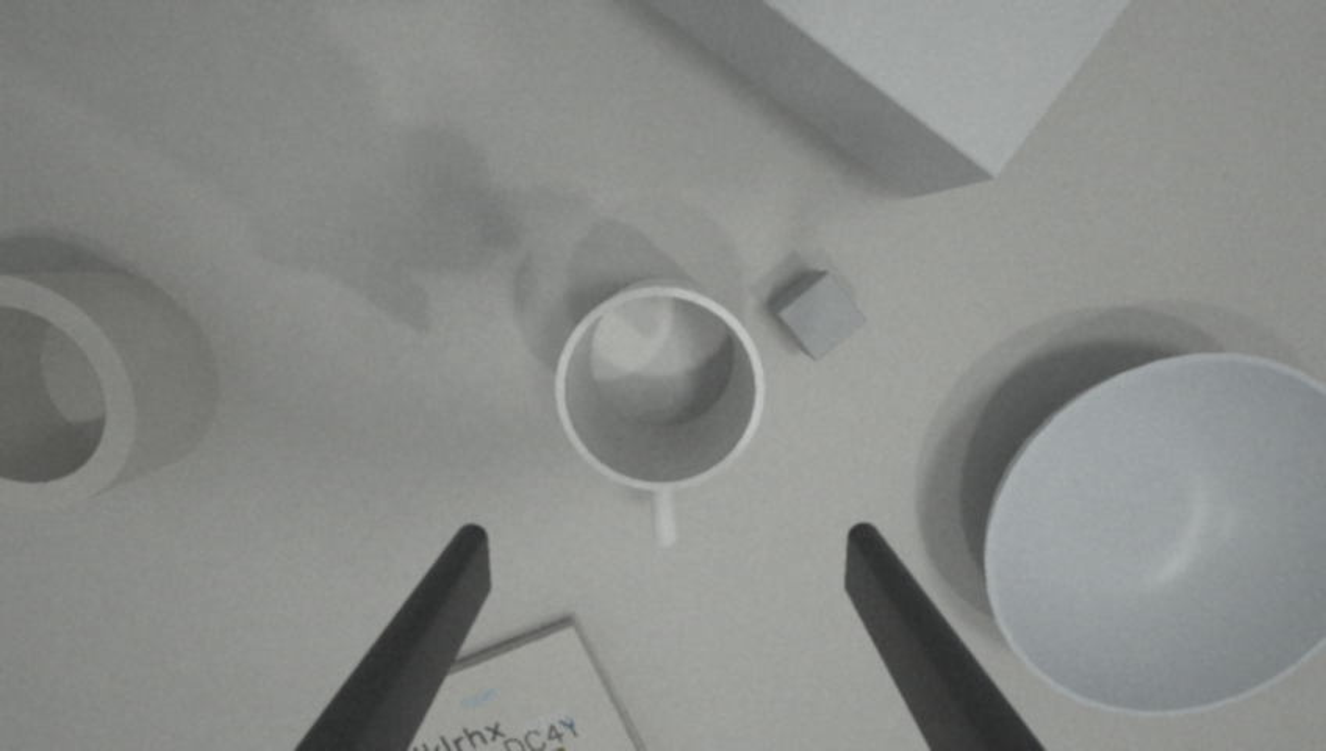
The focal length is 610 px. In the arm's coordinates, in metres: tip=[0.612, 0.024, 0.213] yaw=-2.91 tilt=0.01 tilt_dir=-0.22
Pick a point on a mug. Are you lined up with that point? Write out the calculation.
Mug: at (660, 391)
Spot straight below the gripper: (669, 411)
Error right in the image ~ -0.004 m
Error up in the image ~ 0.009 m
Image right, in the arm's axes = (cos(yaw), sin(yaw)) = (cos(-2.91), sin(-2.91)) = (-0.973, -0.230)
Image up, in the arm's axes = (-sin(yaw), cos(yaw)) = (0.230, -0.973)
Move = error right * image right + error up * image up = -0.004 * (-0.973, -0.230) + 0.009 * (0.230, -0.973) = (0.006, -0.008) m
New position = tip + move = (0.612, 0.024) + (0.006, -0.008) = (0.618, 0.016) m
Length of the move = sqrt(0.006**2 + (-0.008)**2) = 0.010 m
Lined up (within 0.02 m)? 0.010 < 0.02, so yes
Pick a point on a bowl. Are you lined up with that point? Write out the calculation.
Bowl: at (1167, 535)
Spot straight below the gripper: (669, 411)
Error right in the image ~ 0.250 m
Error up in the image ~ -0.065 m
Image right, in the arm's axes = (cos(yaw), sin(yaw)) = (cos(-2.91), sin(-2.91)) = (-0.973, -0.230)
Image up, in the arm's axes = (-sin(yaw), cos(yaw)) = (0.230, -0.973)
Move = error right * image right + error up * image up = 0.250 * (-0.973, -0.230) + (-0.065) * (0.230, -0.973) = (-0.258, 0.006) m
New position = tip + move = (0.612, 0.024) + (-0.258, 0.006) = (0.354, 0.030) m
Length of the move = sqrt((-0.258)**2 + 0.006**2) = 0.258 m
Lined up (within 0.02 m)? 0.258 >= 0.02, so no
